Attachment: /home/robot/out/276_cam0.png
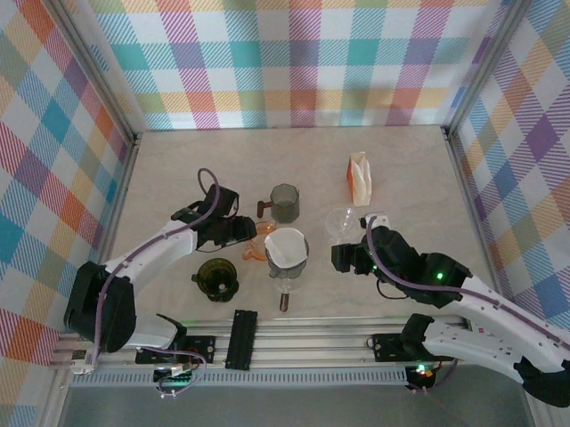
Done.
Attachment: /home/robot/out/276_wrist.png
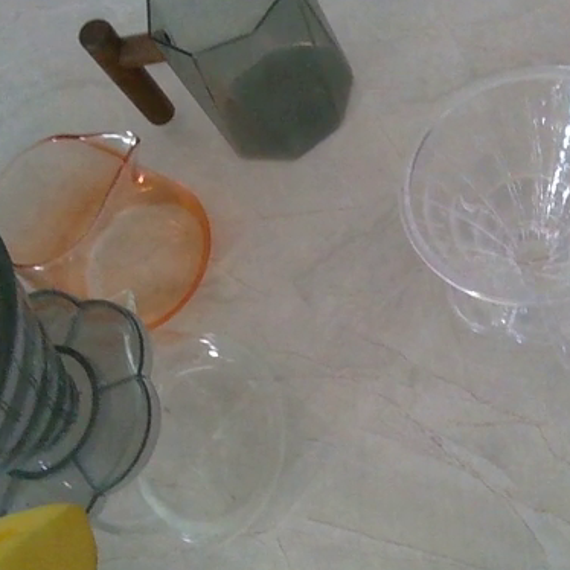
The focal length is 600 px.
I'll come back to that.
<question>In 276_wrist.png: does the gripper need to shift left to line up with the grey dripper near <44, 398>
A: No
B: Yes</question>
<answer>B</answer>
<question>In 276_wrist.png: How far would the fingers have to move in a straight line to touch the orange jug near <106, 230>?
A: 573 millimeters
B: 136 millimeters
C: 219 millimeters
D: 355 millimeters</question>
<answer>D</answer>
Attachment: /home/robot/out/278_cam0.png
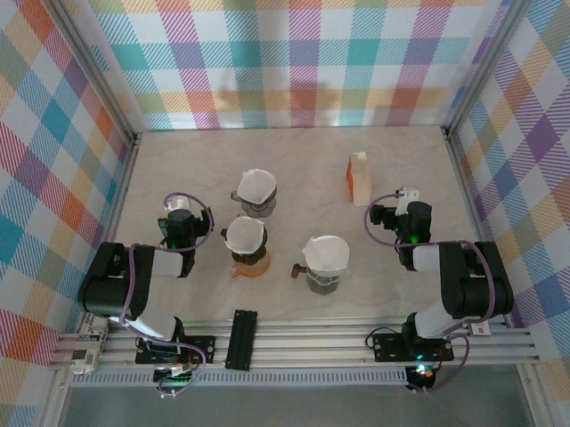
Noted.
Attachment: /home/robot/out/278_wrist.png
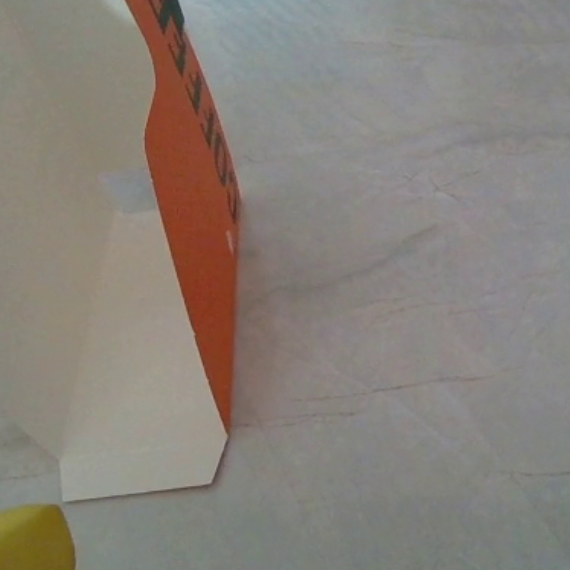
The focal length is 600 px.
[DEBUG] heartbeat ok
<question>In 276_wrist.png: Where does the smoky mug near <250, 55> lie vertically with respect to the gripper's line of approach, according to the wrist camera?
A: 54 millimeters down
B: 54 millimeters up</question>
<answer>B</answer>
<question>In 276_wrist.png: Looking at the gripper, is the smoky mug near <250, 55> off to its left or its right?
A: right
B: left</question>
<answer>B</answer>
